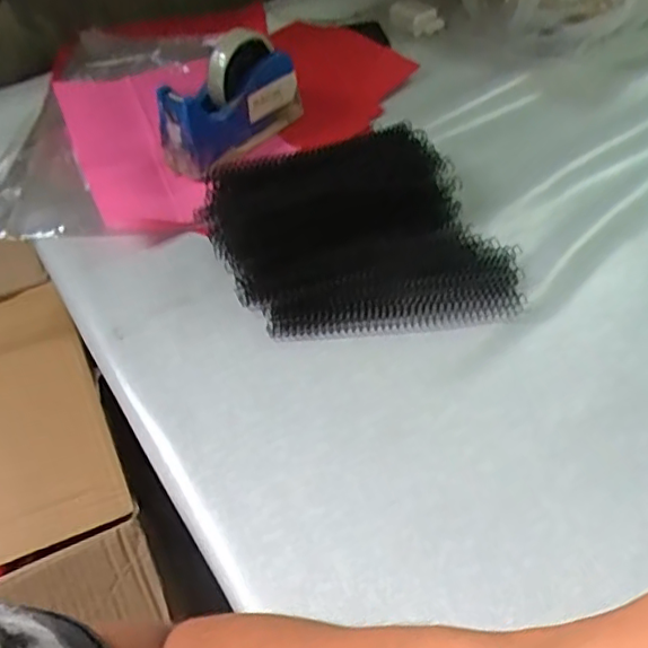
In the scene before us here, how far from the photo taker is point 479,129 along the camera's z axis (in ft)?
2.364

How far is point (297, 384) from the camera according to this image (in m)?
0.523

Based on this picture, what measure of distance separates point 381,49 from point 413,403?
47.9 centimetres

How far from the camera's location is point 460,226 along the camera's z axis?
24.31 inches

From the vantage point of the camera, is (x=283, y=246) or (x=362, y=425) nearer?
(x=362, y=425)

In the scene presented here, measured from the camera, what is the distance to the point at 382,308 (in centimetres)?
56.1

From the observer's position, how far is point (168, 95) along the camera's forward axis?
26.02 inches

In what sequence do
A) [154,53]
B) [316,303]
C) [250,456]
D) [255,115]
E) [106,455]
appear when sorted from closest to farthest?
[250,456], [316,303], [106,455], [255,115], [154,53]

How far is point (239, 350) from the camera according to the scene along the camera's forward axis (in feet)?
1.799

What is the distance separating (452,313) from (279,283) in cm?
14.8

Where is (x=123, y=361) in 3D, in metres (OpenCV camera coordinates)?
(-0.167, 0.031, 0.556)

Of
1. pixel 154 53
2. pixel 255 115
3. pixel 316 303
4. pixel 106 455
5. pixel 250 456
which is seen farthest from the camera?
pixel 154 53

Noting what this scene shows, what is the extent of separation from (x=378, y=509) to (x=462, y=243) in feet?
0.862

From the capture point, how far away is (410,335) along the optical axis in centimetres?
55.8

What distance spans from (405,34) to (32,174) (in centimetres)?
50.6

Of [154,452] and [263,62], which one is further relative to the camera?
[263,62]

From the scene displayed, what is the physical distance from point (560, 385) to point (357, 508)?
0.180 meters

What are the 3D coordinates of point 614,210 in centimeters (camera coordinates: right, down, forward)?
(28.6, -11.2, 65.6)

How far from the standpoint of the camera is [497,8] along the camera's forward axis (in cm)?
82.2

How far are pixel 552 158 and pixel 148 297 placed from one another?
437 mm

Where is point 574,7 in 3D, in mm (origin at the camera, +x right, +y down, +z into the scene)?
(285, -361, 761)

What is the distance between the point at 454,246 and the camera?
23.65 inches

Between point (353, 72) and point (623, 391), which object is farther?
point (353, 72)
